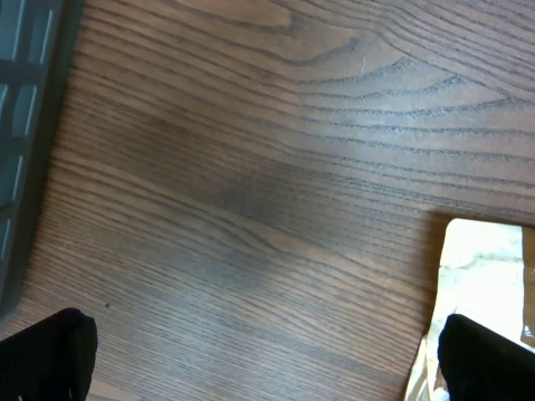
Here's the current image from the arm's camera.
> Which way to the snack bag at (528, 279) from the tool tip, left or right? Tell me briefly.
For alignment with the snack bag at (528, 279), the direction of travel is right.
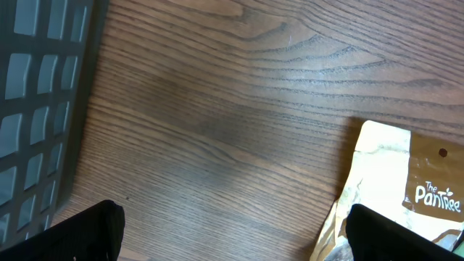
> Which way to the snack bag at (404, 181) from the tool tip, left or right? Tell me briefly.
For alignment with the snack bag at (404, 181), the direction of travel is right.
